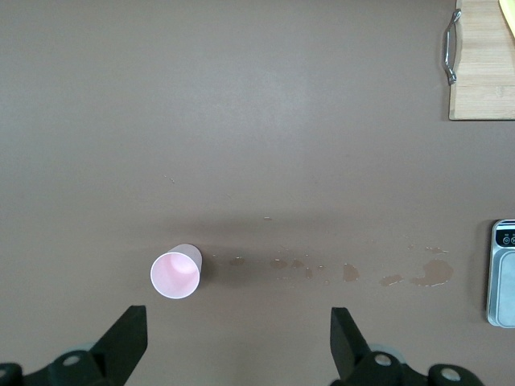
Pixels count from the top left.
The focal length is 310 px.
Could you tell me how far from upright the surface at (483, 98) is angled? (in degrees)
89 deg
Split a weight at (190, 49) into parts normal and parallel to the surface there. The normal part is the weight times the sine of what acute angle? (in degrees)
90 deg
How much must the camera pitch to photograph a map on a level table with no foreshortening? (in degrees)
7 deg
